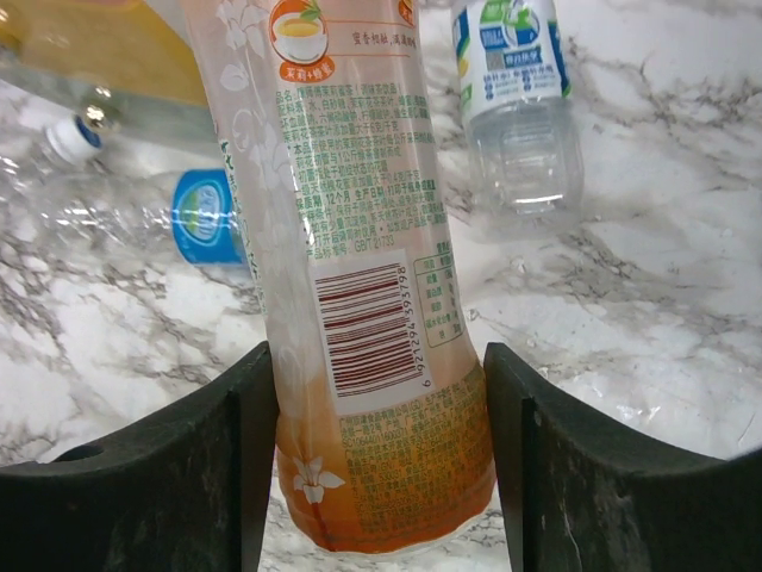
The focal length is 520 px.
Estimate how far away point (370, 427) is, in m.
0.112
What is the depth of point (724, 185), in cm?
33.2
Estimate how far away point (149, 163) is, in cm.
39.7
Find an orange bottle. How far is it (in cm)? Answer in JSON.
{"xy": [310, 62], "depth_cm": 11.4}
